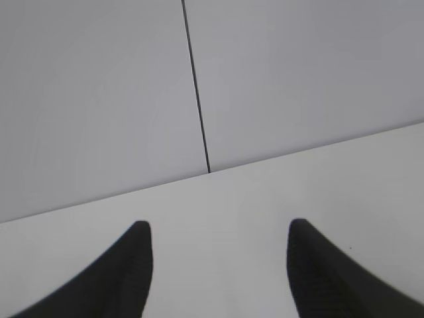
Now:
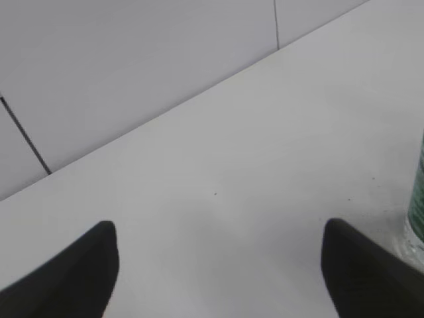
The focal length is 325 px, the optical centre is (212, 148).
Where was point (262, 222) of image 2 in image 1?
hidden
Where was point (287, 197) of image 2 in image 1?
[416, 276]
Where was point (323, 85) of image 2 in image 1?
out of view
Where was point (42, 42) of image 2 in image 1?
[240, 77]
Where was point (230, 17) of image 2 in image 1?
[401, 79]
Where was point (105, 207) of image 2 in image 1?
[250, 219]
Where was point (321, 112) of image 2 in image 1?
out of view
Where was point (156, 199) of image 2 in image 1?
hidden
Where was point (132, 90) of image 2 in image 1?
[290, 124]
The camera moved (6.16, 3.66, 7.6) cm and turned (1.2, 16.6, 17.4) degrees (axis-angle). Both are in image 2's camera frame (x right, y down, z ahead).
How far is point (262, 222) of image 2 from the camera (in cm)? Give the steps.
Match in image 1: hidden, so can't triangulate
Estimated depth ≈ 26.6 cm
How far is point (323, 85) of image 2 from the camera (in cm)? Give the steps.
Match in image 1: out of view, so can't triangulate
Estimated depth ≈ 41.3 cm
